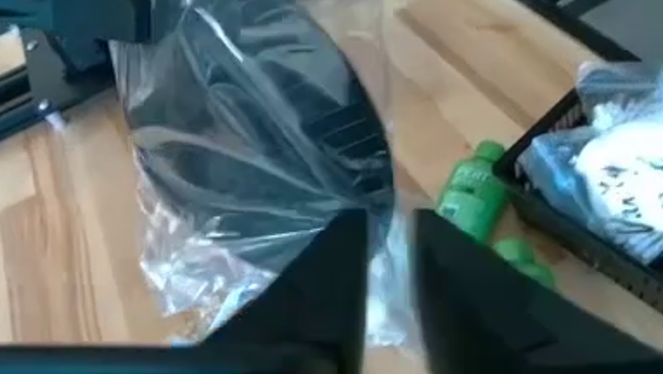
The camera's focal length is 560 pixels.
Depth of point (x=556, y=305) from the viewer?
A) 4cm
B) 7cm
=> B
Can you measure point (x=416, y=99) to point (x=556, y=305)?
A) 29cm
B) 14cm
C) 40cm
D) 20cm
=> C
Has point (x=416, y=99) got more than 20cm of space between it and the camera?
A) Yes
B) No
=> A
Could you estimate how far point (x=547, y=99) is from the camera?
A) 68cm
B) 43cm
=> B
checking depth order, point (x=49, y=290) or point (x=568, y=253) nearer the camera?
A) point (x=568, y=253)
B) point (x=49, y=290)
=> A
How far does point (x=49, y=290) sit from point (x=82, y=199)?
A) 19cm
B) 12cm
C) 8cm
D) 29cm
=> C
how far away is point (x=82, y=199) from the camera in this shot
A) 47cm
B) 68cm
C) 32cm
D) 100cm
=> A
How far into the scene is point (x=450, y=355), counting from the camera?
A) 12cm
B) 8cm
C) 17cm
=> B
